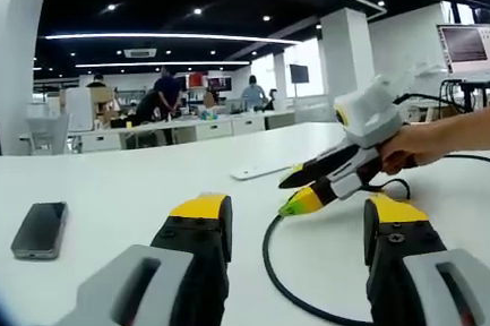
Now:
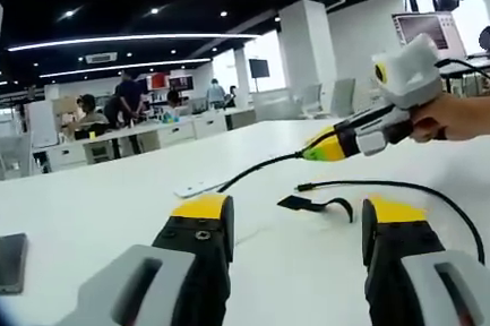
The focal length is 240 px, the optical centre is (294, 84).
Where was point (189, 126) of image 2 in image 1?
[228, 124]
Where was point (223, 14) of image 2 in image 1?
[265, 18]
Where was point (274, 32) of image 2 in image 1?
[315, 39]
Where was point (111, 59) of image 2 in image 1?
[150, 55]
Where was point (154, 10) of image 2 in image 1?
[195, 11]
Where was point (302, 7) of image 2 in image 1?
[344, 16]
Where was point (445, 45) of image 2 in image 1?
[483, 57]
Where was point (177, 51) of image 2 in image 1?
[216, 52]
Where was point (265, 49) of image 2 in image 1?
[305, 55]
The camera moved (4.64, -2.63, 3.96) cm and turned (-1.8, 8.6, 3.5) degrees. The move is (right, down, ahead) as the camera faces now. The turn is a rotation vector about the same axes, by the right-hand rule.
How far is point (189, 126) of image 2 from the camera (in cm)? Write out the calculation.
Same point in image 1: (228, 124)
Lens distortion: too large to triangulate
Depth by eye ≈ 221.2 cm
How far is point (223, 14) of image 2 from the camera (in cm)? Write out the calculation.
Same point in image 1: (265, 18)
Lens distortion: too large to triangulate
Depth by eye ≈ 497.1 cm
